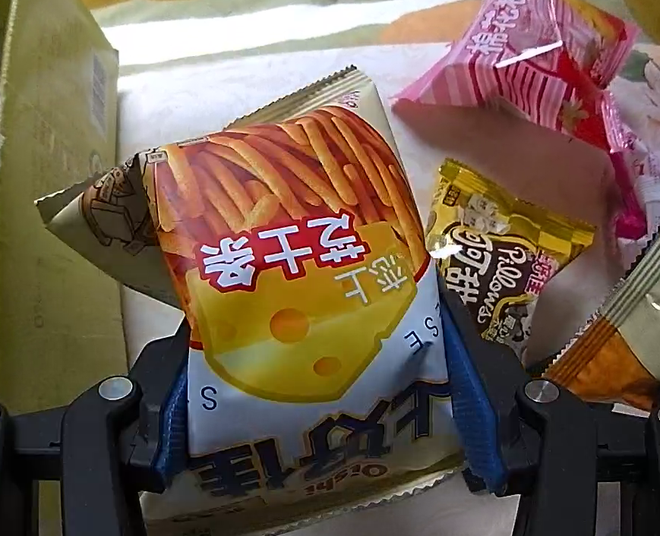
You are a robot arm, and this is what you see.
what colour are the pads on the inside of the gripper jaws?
The pads are blue.
Point column 219, row 348 — depth?
89 millimeters from the camera.
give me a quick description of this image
A two-jawed gripper is closed around a packaged snack, with other wrapped treats lying on a light patterned surface nearby.
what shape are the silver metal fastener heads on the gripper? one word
Round
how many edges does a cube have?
12 edges
